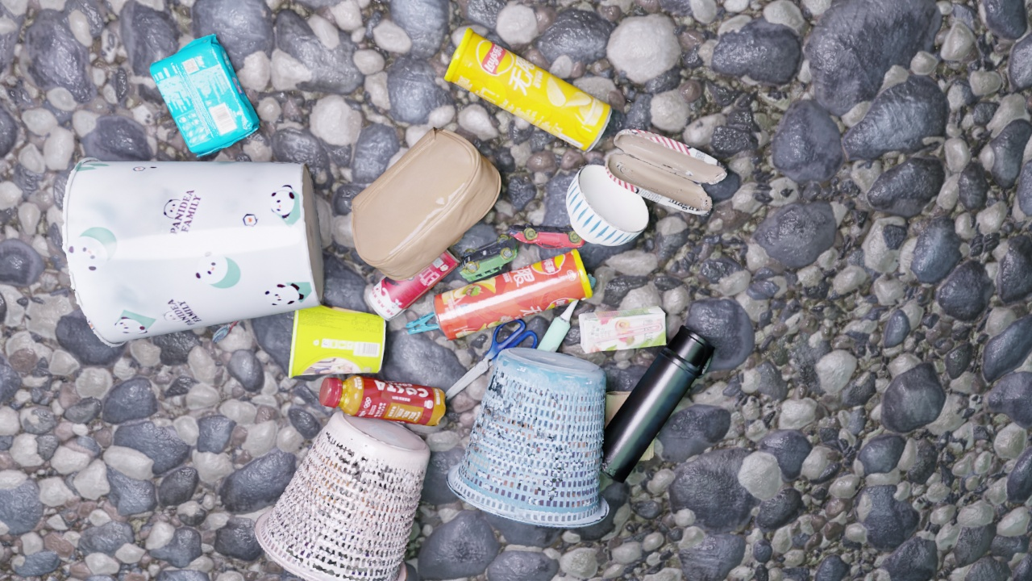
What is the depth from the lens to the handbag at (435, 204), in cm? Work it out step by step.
Edge pixels: (362, 259), (480, 153)
Real size across the line of sight ≈ 20.8 cm
Size in pixels = √((480 - 362)² + (259 - 153)²) = 159 px
Focal length ≈ 740 px
Distance from the camera = focal length × real size / size in pixels = 740 × 20.8 / 159 = 96.8 cm
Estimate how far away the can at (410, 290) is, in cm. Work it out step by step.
Edge pixels: (373, 310), (449, 252)
Real size across the line of sight ≈ 13.4 cm
Size in pixels = √((449 - 373)² + (310 - 252)²) = 96 px
Distance from the camera = focal length × real size / size in pixels = 740 × 13.4 / 96 = 103.3 cm
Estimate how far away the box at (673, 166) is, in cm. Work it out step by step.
Edge pixels: (606, 159), (712, 203)
Real size across the line of sight ≈ 15.7 cm
Size in pixels = √((712 - 606)² + (203 - 159)²) = 115 px
Distance from the camera = focal length × real size / size in pixels = 740 × 15.7 / 115 = 101.0 cm
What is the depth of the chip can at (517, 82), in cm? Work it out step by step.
Edge pixels: (453, 52), (605, 130)
Real size across the line of sight ≈ 22.1 cm
Size in pixels = √((605 - 453)² + (130 - 52)²) = 171 px
Distance from the camera = focal length × real size / size in pixels = 740 × 22.1 / 171 = 95.6 cm
